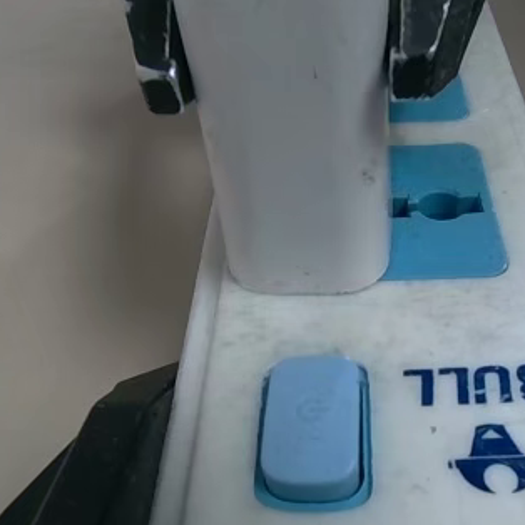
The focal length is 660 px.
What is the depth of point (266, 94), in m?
0.068
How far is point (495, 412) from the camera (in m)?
0.078
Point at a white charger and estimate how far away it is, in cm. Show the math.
Pixel: (288, 117)
Edges: (198, 112), (387, 112)
Size in the image = 387 - 198 = 189 px
Actual size ≈ 2.1 cm
Distance = focal length * actual size / size in the image = 660 * 2.1 / 189 = 7.3 cm
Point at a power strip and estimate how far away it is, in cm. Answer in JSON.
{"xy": [524, 435], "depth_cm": 7.5}
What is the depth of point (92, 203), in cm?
15.7
